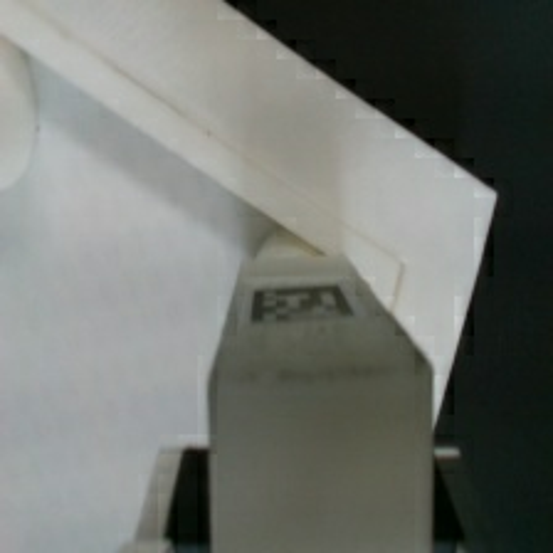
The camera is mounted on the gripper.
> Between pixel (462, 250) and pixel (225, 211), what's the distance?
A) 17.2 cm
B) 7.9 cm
B
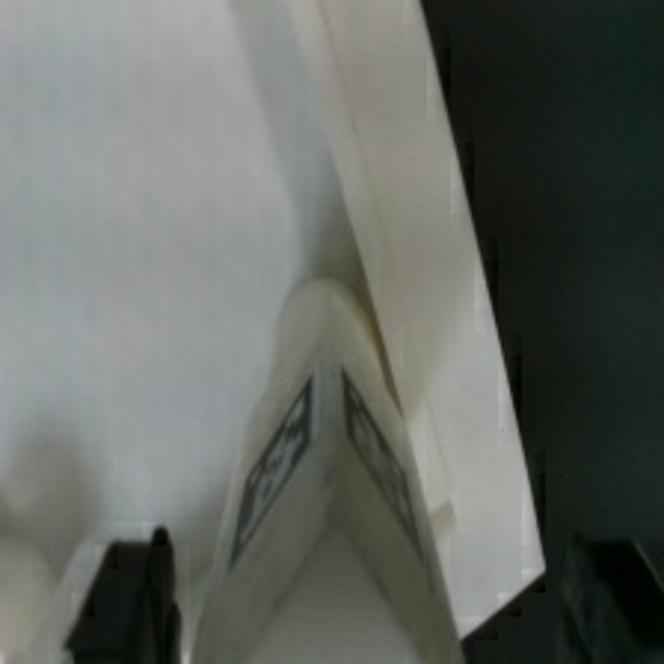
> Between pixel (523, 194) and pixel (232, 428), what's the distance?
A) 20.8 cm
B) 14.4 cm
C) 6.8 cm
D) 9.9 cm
D
